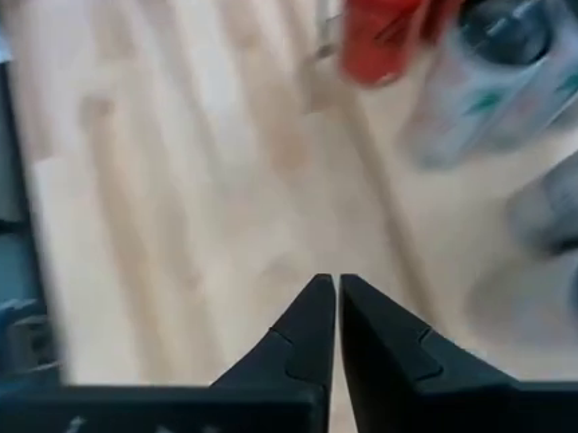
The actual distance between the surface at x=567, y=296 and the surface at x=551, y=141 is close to 22 centimeters.
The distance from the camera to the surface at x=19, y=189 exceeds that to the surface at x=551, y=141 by 8 centimeters.
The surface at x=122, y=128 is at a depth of 46 centimeters.
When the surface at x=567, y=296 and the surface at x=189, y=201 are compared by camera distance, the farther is the surface at x=189, y=201.
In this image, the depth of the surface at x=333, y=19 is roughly 42 centimeters.
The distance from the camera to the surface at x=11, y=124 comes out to 47 centimeters.
